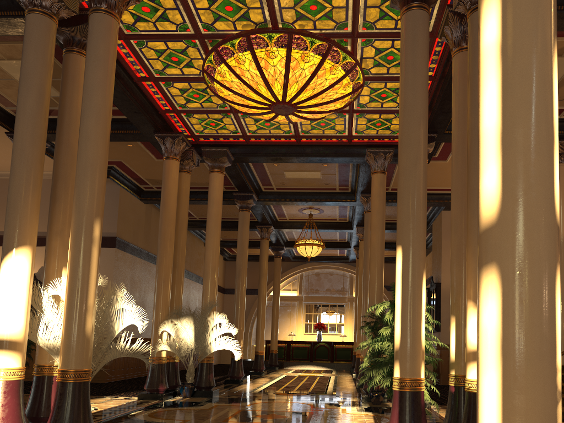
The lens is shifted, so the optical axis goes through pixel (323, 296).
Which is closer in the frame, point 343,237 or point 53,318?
point 53,318

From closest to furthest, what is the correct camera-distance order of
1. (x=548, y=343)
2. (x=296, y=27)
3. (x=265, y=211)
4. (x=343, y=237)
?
(x=548, y=343) → (x=296, y=27) → (x=265, y=211) → (x=343, y=237)

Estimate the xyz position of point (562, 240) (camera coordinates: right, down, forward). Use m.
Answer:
(5.32, -1.23, 10.52)

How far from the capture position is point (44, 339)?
6.12m

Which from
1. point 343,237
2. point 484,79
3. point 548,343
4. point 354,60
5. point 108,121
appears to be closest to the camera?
point 548,343

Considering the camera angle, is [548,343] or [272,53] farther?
[272,53]

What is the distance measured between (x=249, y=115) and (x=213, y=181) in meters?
2.49

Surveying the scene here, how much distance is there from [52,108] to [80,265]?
6606 mm

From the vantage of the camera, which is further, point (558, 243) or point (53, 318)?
point (53, 318)

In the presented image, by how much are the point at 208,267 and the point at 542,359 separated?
33.0ft

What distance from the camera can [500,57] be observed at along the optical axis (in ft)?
7.12

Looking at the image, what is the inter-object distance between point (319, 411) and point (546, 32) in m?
7.79

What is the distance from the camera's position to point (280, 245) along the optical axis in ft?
75.0

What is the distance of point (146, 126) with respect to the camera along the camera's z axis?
1041cm

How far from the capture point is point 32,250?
5870mm

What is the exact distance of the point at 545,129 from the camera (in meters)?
2.09

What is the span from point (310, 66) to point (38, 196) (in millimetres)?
4638

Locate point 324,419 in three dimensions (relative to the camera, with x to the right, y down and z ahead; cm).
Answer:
(10, 208, 813)

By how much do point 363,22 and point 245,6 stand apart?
5.86 ft

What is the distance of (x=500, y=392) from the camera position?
2025 mm

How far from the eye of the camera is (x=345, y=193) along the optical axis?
1553cm

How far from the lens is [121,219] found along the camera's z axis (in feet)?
48.2

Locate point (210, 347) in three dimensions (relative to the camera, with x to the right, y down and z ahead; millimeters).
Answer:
(-2477, 1160, 10896)
